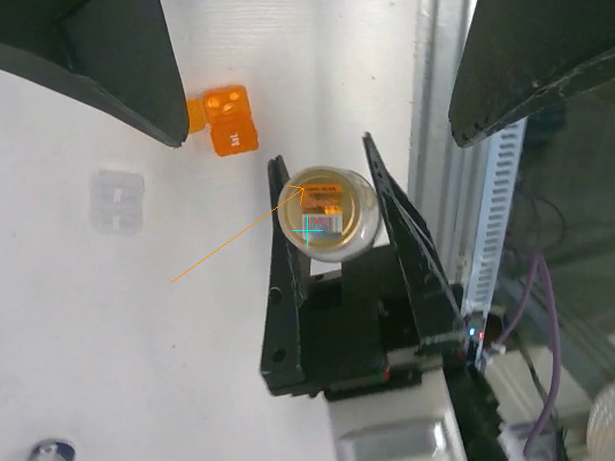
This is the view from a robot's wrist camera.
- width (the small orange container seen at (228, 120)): 3.9 cm.
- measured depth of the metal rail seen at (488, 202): 51.0 cm.
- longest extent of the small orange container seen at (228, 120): 5.7 cm.
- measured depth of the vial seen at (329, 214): 20.3 cm.
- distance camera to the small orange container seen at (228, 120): 39.6 cm.
